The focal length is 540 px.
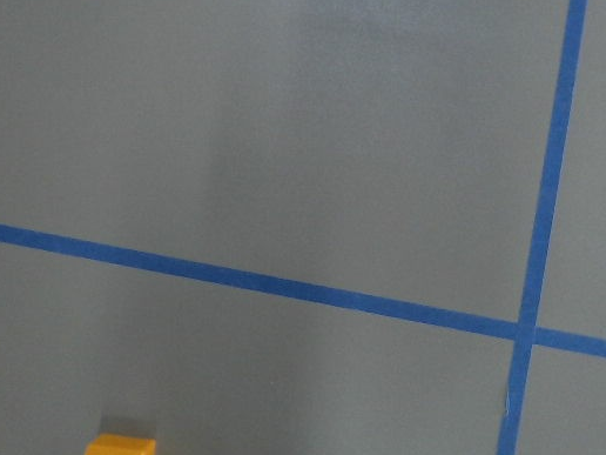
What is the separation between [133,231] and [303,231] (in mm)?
98

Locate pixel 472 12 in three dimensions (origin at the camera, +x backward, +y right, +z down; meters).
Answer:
(-0.313, 0.099, -0.126)

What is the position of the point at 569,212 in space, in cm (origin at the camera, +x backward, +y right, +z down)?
(-30.7, 15.1, -0.9)

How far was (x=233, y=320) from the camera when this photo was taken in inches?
12.19

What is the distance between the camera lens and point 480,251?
0.308 metres

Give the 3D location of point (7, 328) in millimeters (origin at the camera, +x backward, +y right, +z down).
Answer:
(-312, -168, 57)

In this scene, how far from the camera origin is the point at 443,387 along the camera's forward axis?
12.00 inches

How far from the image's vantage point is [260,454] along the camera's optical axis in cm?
30.6

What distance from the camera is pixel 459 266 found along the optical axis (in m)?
0.308

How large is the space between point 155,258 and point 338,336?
0.114 meters

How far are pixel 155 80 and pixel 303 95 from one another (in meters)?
0.087

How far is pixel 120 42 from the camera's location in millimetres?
318

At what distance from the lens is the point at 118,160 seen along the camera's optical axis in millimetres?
315

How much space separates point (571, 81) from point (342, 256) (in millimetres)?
167

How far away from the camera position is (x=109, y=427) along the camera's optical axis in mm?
309

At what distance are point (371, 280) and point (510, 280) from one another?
0.078 m

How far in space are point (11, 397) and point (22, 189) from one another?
0.118 metres

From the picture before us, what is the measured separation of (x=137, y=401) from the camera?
30.9 centimetres
